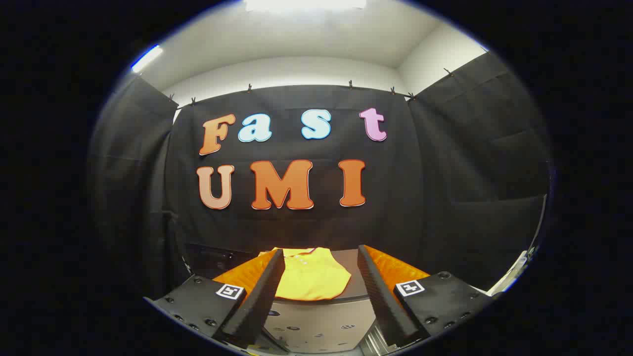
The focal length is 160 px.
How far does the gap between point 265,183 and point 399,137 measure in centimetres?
101.3

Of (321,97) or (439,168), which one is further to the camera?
(321,97)

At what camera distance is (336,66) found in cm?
120.0

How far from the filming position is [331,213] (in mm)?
971

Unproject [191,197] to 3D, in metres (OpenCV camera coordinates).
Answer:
(-0.996, 0.110, 0.944)

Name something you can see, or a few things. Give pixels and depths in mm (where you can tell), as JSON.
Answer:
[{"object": "washing machine", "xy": [321, 321]}, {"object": "yellow garment", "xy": [311, 274], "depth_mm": 421}]

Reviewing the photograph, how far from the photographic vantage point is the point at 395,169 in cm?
103.0

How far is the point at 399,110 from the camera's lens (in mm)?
1081

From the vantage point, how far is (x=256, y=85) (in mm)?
1129

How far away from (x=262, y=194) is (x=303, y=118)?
649mm

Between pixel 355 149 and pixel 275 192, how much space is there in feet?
1.959

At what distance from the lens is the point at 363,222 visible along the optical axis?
3.198ft

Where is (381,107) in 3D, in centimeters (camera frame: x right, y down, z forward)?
(47.7, -69.9, 108.6)

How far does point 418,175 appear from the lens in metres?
1.027

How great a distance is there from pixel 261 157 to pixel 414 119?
121.5 centimetres

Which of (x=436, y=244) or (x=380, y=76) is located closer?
(x=436, y=244)

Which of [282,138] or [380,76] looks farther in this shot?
[380,76]

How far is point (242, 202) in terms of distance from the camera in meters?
0.956
